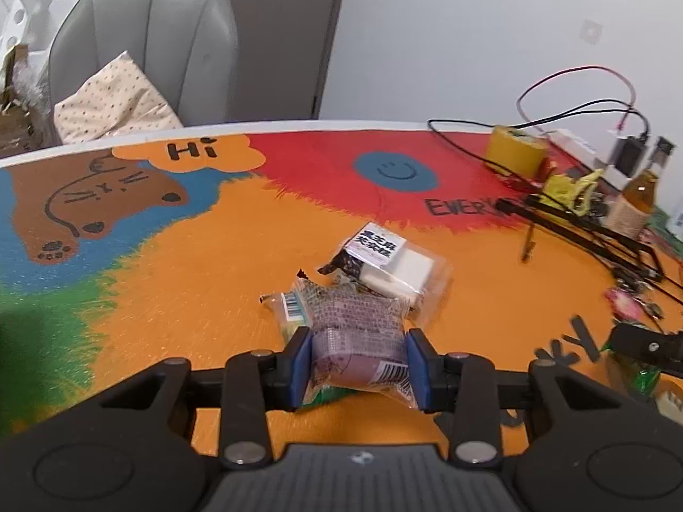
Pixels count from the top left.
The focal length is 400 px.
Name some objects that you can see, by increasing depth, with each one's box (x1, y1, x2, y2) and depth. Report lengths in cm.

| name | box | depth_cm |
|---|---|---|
| black metal stand | [495, 195, 666, 283] | 39.5 |
| brown glass bottle | [605, 137, 675, 238] | 40.4 |
| yellow tape roll | [485, 126, 547, 178] | 46.7 |
| beige patterned cushion | [54, 51, 182, 144] | 72.6 |

